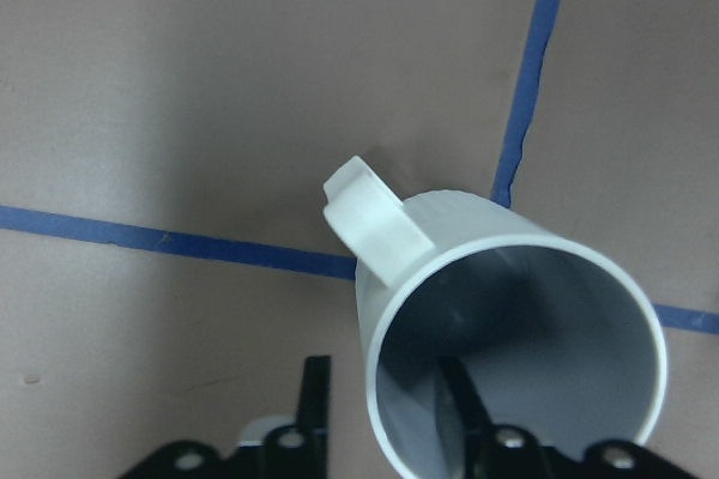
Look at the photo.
Follow the gripper's pointing line: does it get within 2 inches of the cup at column 515, row 264? True or false?
False

How much more forward travel do the fingers need to be level with the cup at column 515, row 264? No need to be exact. Tell me briefly.
I'd say 3 inches.

